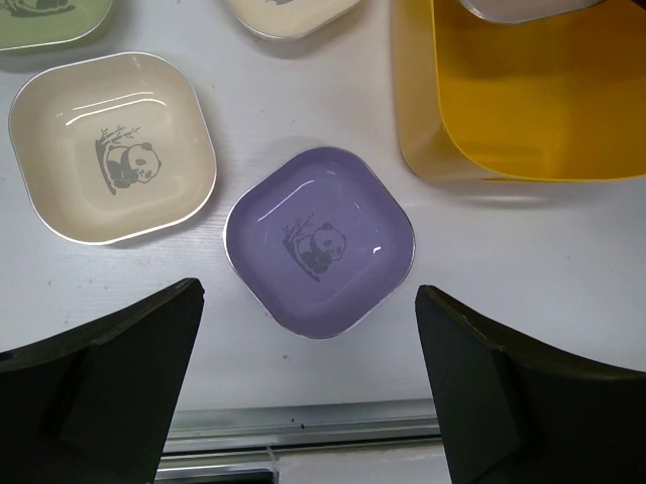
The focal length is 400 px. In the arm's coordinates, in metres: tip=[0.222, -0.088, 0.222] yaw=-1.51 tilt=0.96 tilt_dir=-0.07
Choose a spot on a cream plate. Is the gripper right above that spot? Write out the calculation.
Cream plate: at (113, 146)
Going straight down, the gripper lands at: (274, 278)
Gap right in the picture ≈ -0.141 m
Gap up in the picture ≈ 0.113 m
Picture right, in the arm's axes = (cos(yaw), sin(yaw)) = (cos(-1.51), sin(-1.51)) = (0.061, -0.998)
Picture up, in the arm's axes = (-sin(yaw), cos(yaw)) = (0.998, 0.061)
Move = gap right × picture right + gap up × picture up = -0.141 × (0.061, -0.998) + 0.113 × (0.998, 0.061) = (0.104, 0.148) m
Target = tip + move = (0.222, -0.088) + (0.104, 0.148) = (0.326, 0.060) m
Distance to move = √(0.104² + 0.148²) = 0.181 m
Lined up (within 0.02 m)? 0.181 ≥ 0.02, so no
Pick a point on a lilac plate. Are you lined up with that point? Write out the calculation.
Lilac plate: at (319, 241)
Going straight down, the gripper lands at: (274, 278)
Gap right in the picture ≈ 0.040 m
Gap up in the picture ≈ 0.034 m
Picture right, in the arm's axes = (cos(yaw), sin(yaw)) = (cos(-1.51), sin(-1.51)) = (0.061, -0.998)
Picture up, in the arm's axes = (-sin(yaw), cos(yaw)) = (0.998, 0.061)
Move = gap right × picture right + gap up × picture up = 0.040 × (0.061, -0.998) + 0.034 × (0.998, 0.061) = (0.036, -0.038) m
Target = tip + move = (0.222, -0.088) + (0.036, -0.038) = (0.258, -0.126) m
Distance to move = √(0.036² + (-0.038)²) = 0.052 m
Lined up (within 0.02 m)? 0.052 ≥ 0.02, so no
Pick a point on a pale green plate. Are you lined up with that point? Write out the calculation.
Pale green plate: at (30, 22)
Going straight down, the gripper lands at: (274, 278)
Gap right in the picture ≈ -0.208 m
Gap up in the picture ≈ 0.214 m
Picture right, in the arm's axes = (cos(yaw), sin(yaw)) = (cos(-1.51), sin(-1.51)) = (0.061, -0.998)
Picture up, in the arm's axes = (-sin(yaw), cos(yaw)) = (0.998, 0.061)
Move = gap right × picture right + gap up × picture up = -0.208 × (0.061, -0.998) + 0.214 × (0.998, 0.061) = (0.201, 0.221) m
Target = tip + move = (0.222, -0.088) + (0.201, 0.221) = (0.423, 0.133) m
Distance to move = √(0.201² + 0.221²) = 0.299 m
Lined up (within 0.02 m)? 0.299 ≥ 0.02, so no
